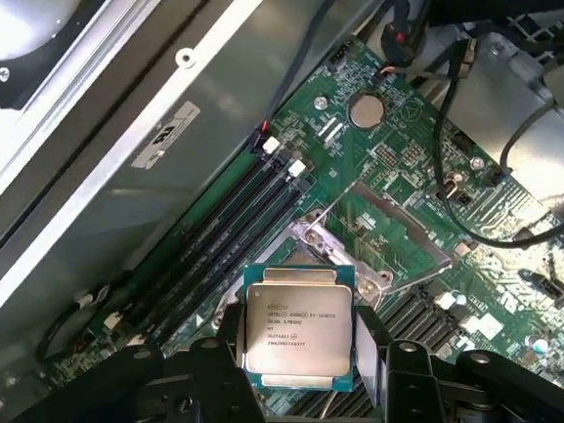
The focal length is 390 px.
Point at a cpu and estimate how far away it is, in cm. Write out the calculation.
Position in the image: (298, 325)
Endpoints: (298, 267), (298, 387)
Apparent size = 387 - 267 = 120 px
Physical size ≈ 4.4 cm
Distance = focal length · physical size / apparent size = 390 · 4.4 / 120 = 14.3 cm
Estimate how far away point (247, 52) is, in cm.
14.0
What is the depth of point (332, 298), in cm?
14.1
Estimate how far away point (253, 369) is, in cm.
14.1
